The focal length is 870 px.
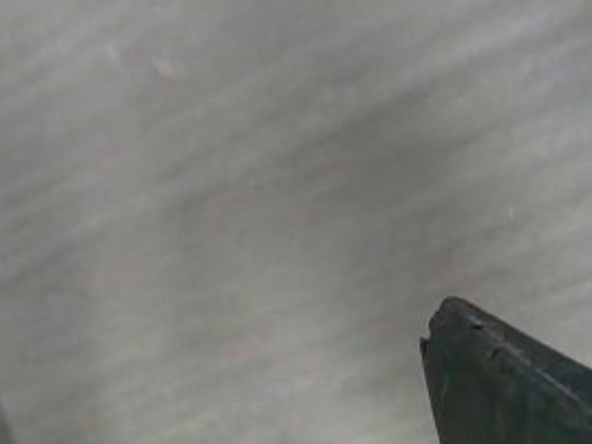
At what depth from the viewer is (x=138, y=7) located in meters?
0.248

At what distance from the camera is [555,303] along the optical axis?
0.749ft

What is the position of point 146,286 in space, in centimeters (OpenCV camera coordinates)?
(-4.4, 1.9, 25.3)

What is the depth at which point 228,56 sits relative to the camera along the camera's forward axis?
0.797ft

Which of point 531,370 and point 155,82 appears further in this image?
point 155,82

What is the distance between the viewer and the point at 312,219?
24.1 cm

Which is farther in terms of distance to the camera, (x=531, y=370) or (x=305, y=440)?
(x=305, y=440)

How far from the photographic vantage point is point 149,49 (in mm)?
248

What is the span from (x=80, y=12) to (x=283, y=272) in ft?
0.322

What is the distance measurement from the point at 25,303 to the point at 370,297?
0.107 metres

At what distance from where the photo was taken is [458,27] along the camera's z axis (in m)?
0.229

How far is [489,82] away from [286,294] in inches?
3.07

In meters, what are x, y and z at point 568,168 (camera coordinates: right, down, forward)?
(0.067, -0.013, 0.226)

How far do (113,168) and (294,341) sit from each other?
2.88 inches

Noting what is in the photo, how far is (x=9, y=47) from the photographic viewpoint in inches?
10.18

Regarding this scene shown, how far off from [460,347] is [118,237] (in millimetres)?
144

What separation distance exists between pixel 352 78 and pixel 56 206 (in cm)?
9.7

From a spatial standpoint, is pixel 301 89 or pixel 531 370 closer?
pixel 531 370

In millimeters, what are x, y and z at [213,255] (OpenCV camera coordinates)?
(-24, 9, 248)

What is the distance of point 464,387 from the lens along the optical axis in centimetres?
13.2

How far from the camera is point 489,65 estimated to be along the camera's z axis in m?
0.228
